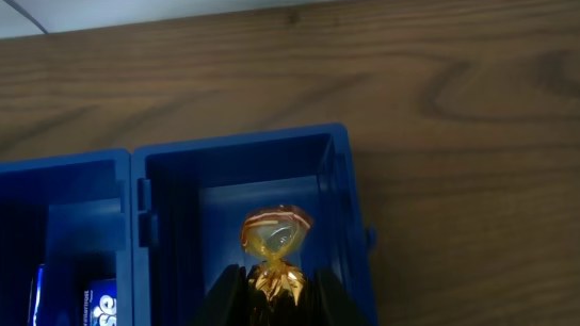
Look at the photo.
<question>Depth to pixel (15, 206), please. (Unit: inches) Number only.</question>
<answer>7.9</answer>
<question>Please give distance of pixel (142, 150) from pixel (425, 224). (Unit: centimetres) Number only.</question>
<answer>18.1</answer>
